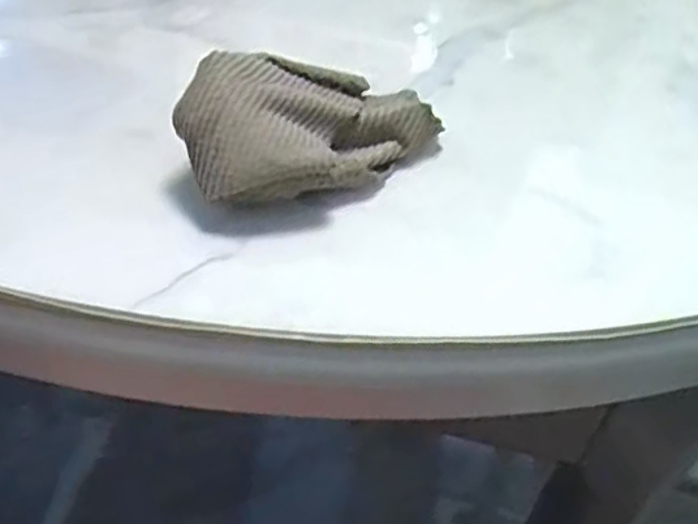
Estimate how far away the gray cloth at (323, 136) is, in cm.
40.9
